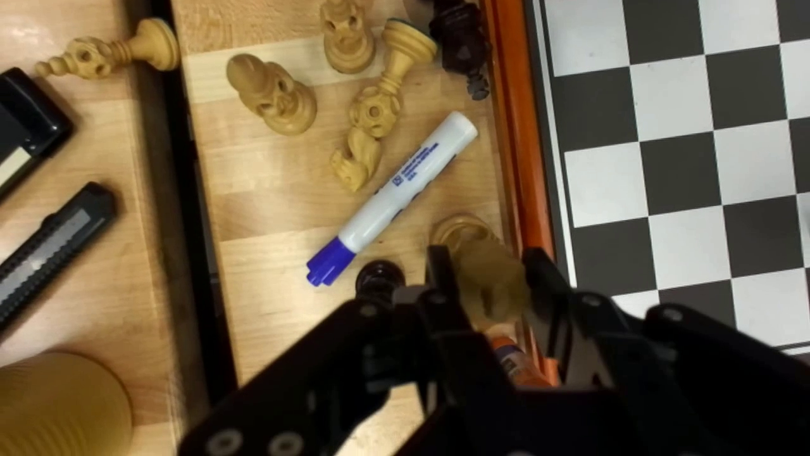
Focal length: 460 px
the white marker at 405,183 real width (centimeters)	1.6
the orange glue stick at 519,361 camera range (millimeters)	238
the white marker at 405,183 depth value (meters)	0.241
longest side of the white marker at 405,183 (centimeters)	12.0
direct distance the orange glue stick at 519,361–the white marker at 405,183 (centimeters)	10.8
